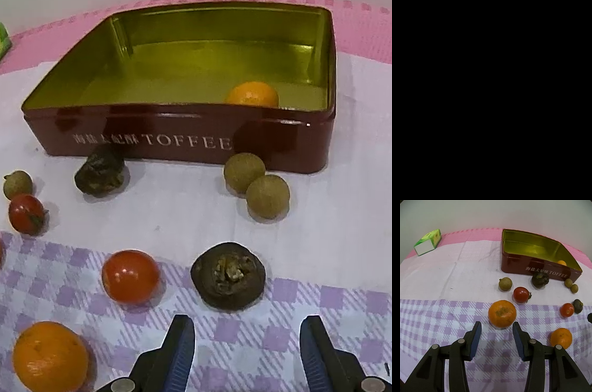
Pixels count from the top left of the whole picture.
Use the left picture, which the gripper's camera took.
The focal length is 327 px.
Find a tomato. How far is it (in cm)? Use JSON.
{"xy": [131, 276], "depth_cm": 15.3}
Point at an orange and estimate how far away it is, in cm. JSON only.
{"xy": [51, 358], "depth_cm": 12.8}
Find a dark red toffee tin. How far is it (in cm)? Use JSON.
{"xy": [190, 141], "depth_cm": 20.0}
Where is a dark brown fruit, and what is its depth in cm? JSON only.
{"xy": [228, 276], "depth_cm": 15.5}
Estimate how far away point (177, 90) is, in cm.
26.3
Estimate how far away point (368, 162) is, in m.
0.212
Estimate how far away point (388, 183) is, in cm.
20.3
